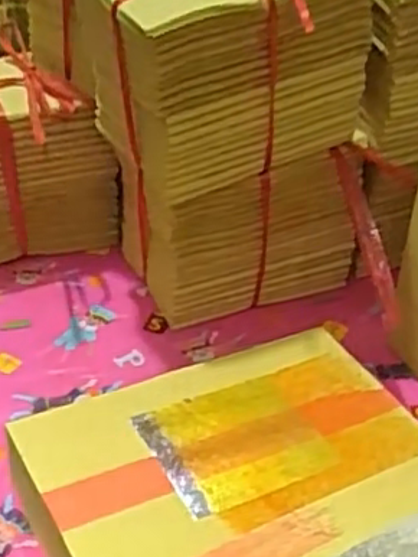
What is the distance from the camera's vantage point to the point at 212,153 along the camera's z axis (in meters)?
0.58

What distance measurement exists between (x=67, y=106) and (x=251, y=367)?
265 millimetres

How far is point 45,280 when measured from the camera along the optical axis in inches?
28.04

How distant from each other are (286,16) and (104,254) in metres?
0.28

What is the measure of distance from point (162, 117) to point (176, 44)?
2.04 inches

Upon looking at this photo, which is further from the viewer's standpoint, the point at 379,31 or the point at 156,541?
the point at 379,31

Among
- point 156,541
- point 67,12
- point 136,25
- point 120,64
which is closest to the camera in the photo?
point 156,541

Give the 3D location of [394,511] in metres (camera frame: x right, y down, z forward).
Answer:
(0.090, 0.114, 0.410)

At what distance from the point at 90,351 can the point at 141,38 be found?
0.788 ft

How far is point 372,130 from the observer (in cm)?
64.4

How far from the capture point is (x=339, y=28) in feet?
1.85

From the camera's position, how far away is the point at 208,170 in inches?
23.31

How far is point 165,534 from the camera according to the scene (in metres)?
0.45

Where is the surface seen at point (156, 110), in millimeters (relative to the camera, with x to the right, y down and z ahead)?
(-34, -105, 550)

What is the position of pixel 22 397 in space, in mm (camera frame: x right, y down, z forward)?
(-133, 85, 594)

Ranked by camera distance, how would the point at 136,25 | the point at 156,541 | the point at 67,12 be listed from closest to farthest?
the point at 156,541 → the point at 136,25 → the point at 67,12

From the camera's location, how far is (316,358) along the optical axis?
22.53 inches

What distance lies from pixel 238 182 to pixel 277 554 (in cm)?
29.7

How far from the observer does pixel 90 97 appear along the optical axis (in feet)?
2.20

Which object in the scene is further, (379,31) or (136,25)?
(379,31)

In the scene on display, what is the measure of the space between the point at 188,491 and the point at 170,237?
0.20 metres

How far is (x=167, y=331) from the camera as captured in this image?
0.67m

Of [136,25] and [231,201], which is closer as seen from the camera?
[136,25]
